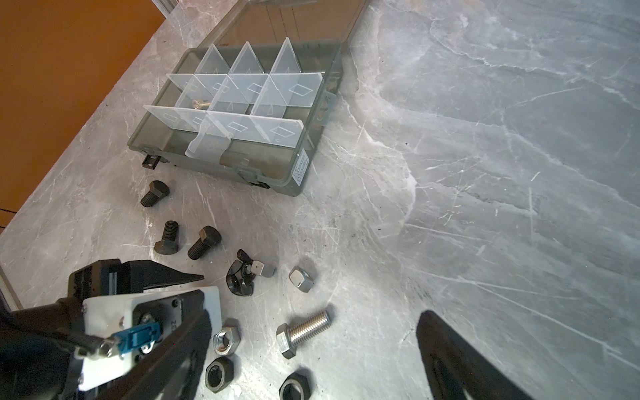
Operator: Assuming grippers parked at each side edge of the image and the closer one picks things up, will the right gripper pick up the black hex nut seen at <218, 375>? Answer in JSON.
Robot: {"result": "no"}
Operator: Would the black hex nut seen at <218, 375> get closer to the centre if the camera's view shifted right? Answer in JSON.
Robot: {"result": "no"}
